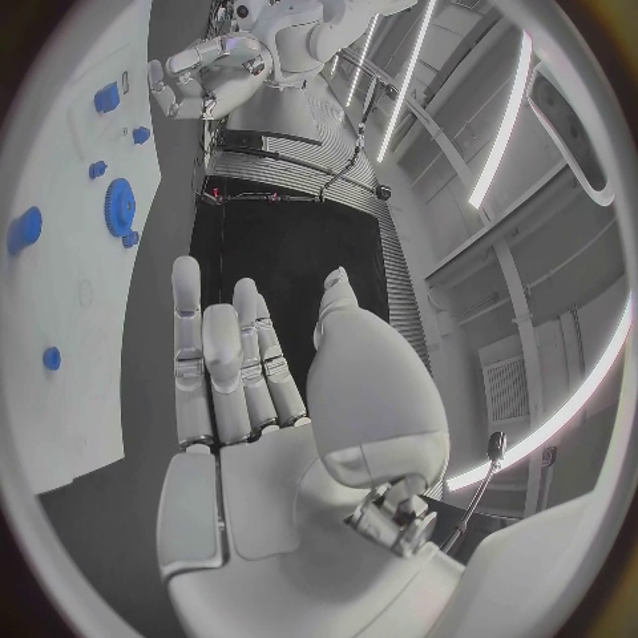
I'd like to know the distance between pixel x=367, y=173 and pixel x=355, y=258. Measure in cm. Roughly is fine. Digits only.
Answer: 139
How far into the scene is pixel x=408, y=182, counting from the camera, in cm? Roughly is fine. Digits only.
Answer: 259
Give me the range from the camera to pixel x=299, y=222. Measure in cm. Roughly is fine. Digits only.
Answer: 110
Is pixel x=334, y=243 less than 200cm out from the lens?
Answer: yes
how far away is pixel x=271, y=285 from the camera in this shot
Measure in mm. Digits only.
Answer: 969
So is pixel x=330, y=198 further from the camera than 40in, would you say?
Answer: yes
